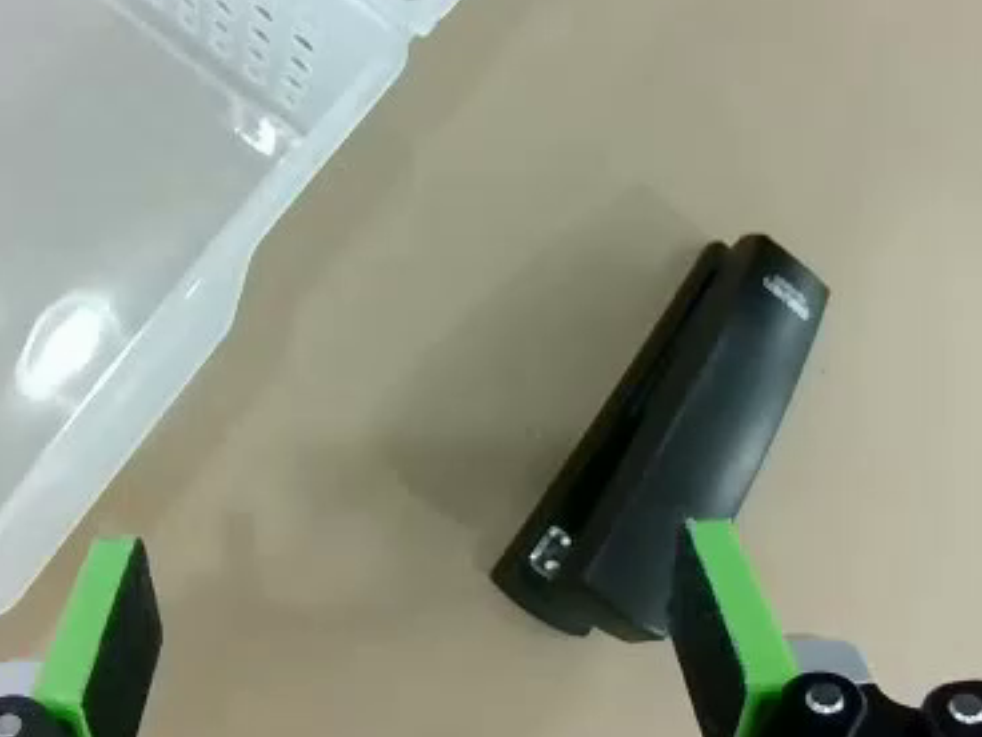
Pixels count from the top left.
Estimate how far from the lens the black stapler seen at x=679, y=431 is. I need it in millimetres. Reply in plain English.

Relative to the camera, the black stapler seen at x=679, y=431 sits at a depth of 227 mm.

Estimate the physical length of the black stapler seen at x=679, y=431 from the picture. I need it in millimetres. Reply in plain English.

The true length of the black stapler seen at x=679, y=431, not its pixel size, is 119 mm.

